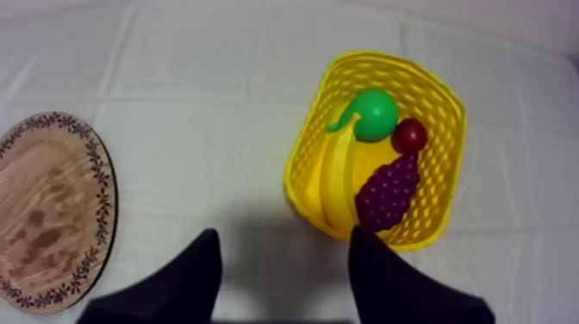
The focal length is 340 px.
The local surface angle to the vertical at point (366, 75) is 8°.
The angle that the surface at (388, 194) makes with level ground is 13°.
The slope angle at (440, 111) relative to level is 79°.
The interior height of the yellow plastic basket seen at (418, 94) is 104 mm.
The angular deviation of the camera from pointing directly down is 17°.
